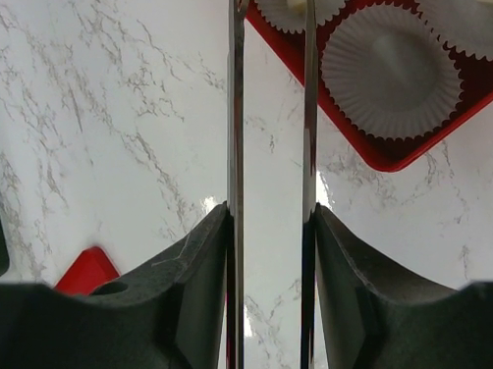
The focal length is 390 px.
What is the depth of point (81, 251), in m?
0.408
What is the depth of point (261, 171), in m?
0.292
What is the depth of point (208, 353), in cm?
9.6
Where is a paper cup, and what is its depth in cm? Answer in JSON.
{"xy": [390, 76], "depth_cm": 23.1}
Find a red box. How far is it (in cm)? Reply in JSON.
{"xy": [486, 79], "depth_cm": 19.6}
